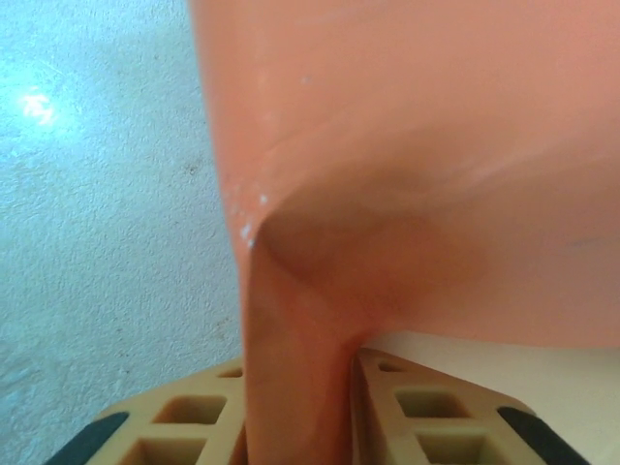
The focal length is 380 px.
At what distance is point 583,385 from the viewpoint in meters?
0.094

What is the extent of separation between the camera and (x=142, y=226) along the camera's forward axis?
0.107 meters

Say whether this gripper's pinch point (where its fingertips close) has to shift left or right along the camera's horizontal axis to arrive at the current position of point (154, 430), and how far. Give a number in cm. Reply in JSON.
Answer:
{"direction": "left", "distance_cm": 2.5}

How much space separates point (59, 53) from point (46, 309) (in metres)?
0.084

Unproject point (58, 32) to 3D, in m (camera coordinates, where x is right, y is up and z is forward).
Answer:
(-0.083, 0.067, 0.126)

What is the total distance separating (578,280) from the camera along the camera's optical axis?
10.1 cm

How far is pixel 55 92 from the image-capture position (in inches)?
4.72

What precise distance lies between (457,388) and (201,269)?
0.226ft

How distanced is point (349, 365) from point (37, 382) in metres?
0.081

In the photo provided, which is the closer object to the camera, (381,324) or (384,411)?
(384,411)

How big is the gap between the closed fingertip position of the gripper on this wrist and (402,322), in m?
0.027

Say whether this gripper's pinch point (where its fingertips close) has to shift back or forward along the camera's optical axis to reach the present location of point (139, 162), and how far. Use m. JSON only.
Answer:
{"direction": "forward", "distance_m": 0.019}

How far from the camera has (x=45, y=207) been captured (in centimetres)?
11.0

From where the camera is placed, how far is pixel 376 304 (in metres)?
0.098

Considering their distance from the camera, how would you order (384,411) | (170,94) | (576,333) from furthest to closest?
1. (170,94)
2. (576,333)
3. (384,411)

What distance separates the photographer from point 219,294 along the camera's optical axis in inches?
4.01

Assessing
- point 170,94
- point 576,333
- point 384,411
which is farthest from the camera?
point 170,94

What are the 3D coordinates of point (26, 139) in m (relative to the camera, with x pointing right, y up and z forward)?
(-0.087, 0.028, 0.116)

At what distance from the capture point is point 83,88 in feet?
0.394

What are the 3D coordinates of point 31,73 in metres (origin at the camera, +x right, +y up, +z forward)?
(-0.090, 0.051, 0.122)

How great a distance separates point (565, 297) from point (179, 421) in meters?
0.100

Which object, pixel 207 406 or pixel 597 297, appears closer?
pixel 207 406

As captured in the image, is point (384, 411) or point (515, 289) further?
point (515, 289)

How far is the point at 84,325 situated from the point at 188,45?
0.092m

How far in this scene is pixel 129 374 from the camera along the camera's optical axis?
0.318 ft

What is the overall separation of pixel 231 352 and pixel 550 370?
82 mm

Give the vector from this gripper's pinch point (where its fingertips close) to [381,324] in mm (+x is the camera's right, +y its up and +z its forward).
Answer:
(19, 10, 5)
